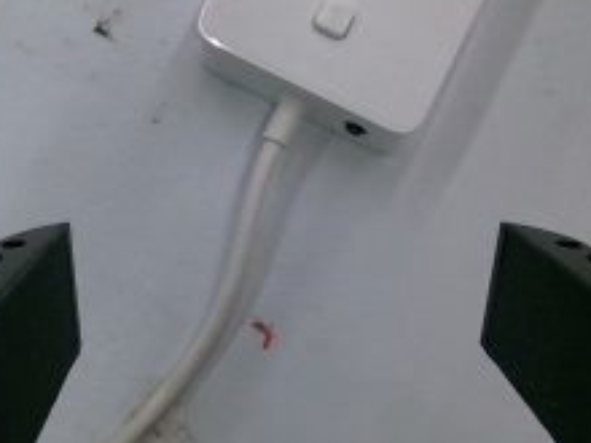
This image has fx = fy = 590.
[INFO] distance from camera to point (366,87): 206 millimetres
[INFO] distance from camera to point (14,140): 223 millimetres
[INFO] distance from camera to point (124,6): 232 millimetres
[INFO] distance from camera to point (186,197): 226 millimetres
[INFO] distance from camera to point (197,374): 219 millimetres
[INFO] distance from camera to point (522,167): 238 millimetres
